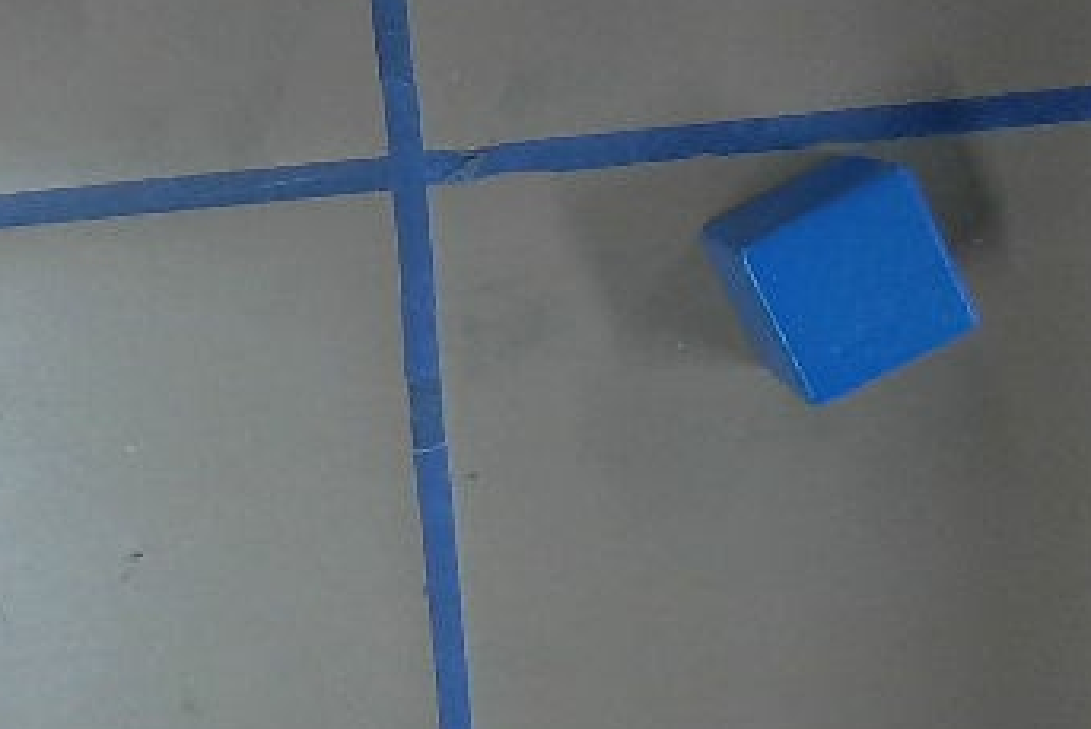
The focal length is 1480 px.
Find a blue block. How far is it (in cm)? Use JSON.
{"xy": [834, 262], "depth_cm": 38.6}
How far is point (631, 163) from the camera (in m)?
0.432
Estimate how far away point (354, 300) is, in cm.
44.1
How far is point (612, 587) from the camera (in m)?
0.459
